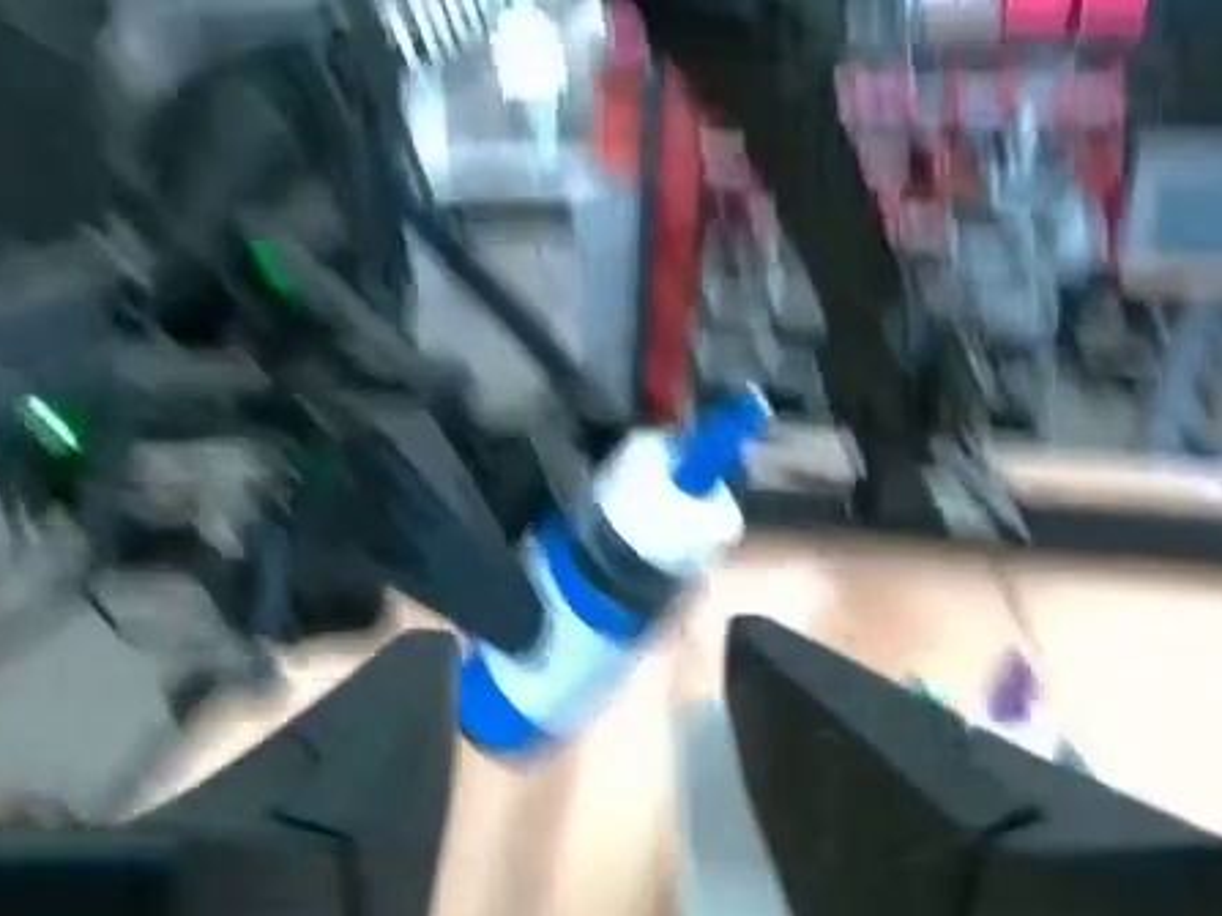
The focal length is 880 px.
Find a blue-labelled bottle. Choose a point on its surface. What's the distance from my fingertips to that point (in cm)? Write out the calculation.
Where the fingertips would meet: at (594, 645), depth ≈ 10.9 cm
Blue-labelled bottle: at (619, 556), depth ≈ 19.7 cm
Forward = object depth − fingertip depth = 19.7 − 10.9 = 8.8 cm
Right of the fingertips ≈ 1.4 cm
Down from the fingertips ≈ -0.5 cm
Straight-line distance = √(forward² + right² + down²) = √(8.8² + 1.4² + (-0.5)²) = 8.9 cm
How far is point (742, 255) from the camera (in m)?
2.162
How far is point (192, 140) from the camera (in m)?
0.260
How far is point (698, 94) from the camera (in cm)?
42.2
